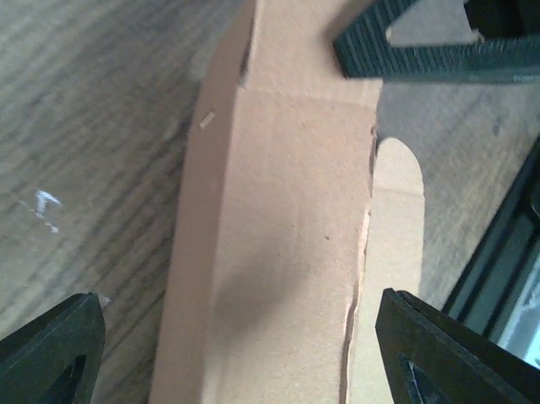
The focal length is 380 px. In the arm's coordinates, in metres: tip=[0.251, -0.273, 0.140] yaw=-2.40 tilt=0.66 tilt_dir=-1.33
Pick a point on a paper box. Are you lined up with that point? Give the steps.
Paper box: at (265, 296)
Going straight down, the gripper lands at: (213, 298)
Error right in the image ≈ 0.015 m
Error up in the image ≈ 0.000 m
Image right, in the arm's axes = (cos(yaw), sin(yaw)) = (cos(-2.40), sin(-2.40)) = (-0.737, -0.675)
Image up, in the arm's axes = (-sin(yaw), cos(yaw)) = (0.675, -0.737)
Move = error right · image right + error up · image up = 0.015 · (-0.737, -0.675) + 0.000 · (0.675, -0.737) = (-0.011, -0.010) m
Goal = tip + move = (0.251, -0.273) + (-0.011, -0.010) = (0.240, -0.283) m
Length of the move = √((-0.011)² + (-0.010)²) = 0.015 m
Lined up (within 0.02 m)? 0.015 < 0.02, so yes
